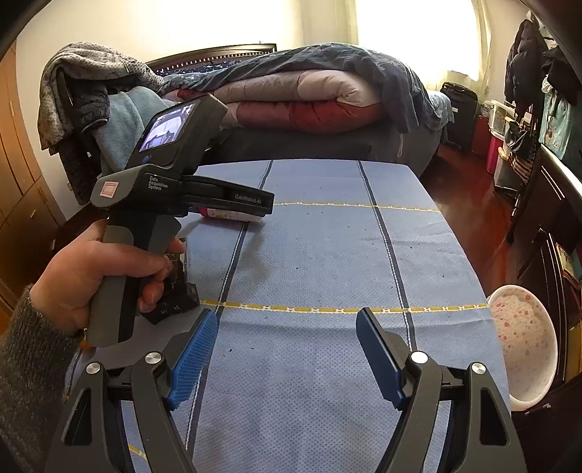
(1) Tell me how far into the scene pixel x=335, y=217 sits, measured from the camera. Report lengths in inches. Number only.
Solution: 10.9
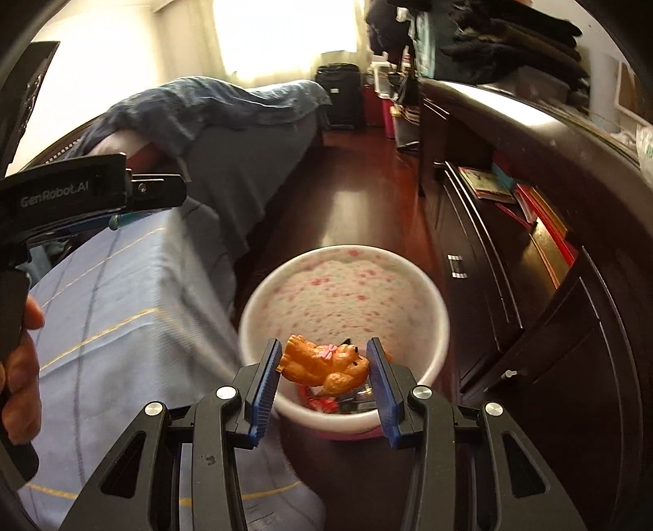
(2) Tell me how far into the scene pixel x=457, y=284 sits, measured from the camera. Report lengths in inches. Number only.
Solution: 23.3
